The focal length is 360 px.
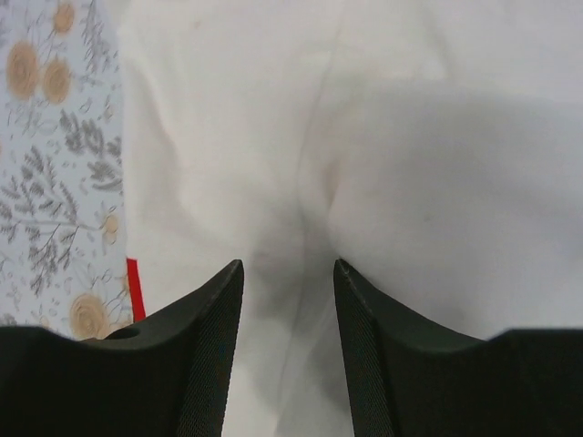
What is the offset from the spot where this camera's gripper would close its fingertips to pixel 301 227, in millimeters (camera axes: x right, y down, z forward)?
(6, -17, 12)

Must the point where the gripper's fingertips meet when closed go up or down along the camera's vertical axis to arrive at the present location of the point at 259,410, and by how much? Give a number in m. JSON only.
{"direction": "down", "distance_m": 0.074}

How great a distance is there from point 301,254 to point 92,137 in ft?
0.51

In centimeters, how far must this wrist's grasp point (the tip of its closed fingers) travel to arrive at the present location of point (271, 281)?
2.3

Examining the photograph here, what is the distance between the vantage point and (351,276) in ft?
0.40

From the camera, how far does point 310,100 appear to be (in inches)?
6.15

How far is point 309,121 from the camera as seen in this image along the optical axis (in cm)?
15.7

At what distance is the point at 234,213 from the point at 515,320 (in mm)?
124

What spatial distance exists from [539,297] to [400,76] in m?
0.10

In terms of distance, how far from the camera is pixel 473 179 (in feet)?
0.42

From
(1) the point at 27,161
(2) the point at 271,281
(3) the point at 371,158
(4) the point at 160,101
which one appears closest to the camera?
(3) the point at 371,158

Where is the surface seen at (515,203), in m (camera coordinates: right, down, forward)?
(0.078, -0.007, 0.124)

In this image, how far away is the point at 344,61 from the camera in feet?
0.49

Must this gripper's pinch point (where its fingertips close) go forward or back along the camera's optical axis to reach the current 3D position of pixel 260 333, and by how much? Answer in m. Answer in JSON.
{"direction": "forward", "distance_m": 0.024}

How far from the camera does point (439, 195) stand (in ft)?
0.44

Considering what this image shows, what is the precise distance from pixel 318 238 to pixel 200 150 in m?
0.08

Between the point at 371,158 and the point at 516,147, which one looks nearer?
the point at 516,147

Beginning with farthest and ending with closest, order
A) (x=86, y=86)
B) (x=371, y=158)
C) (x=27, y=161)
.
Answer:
(x=27, y=161), (x=86, y=86), (x=371, y=158)

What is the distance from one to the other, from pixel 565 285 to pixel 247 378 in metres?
0.14

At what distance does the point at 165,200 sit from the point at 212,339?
11.9 centimetres

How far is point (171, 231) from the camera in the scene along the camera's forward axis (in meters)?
0.19

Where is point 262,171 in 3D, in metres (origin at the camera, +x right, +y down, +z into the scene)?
(-0.013, -0.024, 0.167)

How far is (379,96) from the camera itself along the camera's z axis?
0.14 m

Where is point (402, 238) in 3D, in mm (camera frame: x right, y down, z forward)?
(44, 6, 141)

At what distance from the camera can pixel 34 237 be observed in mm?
254

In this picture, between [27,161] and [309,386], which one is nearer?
[309,386]

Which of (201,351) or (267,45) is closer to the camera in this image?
(201,351)
